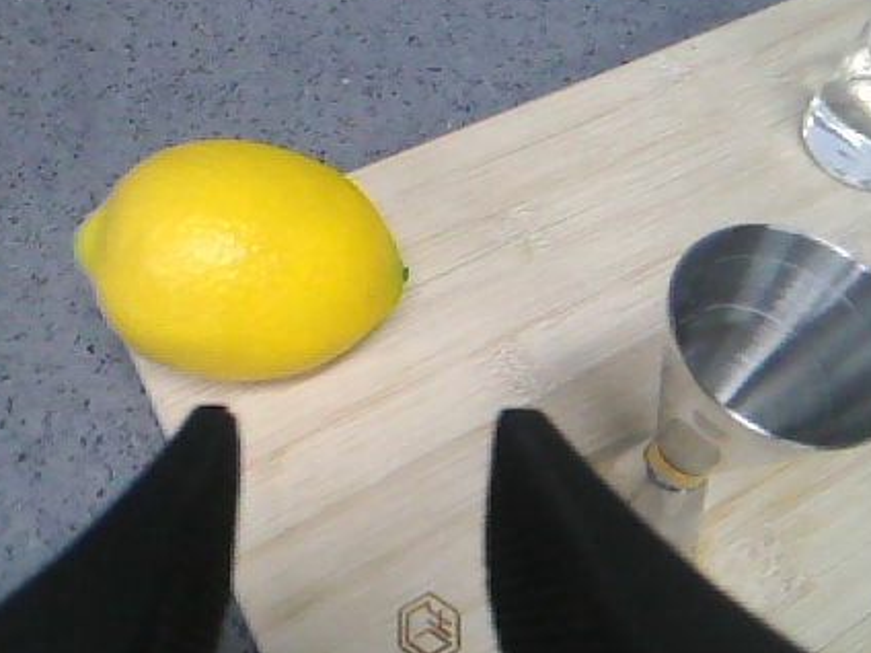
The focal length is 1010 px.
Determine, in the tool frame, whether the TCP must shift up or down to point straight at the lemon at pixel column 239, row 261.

Down.

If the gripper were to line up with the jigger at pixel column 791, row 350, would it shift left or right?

Right.

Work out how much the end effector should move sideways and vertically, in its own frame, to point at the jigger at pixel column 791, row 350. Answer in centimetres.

Right by 8.8 centimetres, down by 3.3 centimetres.

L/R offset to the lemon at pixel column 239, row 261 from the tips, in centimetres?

Left by 3.1 centimetres.

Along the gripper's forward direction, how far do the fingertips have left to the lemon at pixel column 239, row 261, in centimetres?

Approximately 13.8 centimetres.

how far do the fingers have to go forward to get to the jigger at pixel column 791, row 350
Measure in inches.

Approximately 3.4 inches.

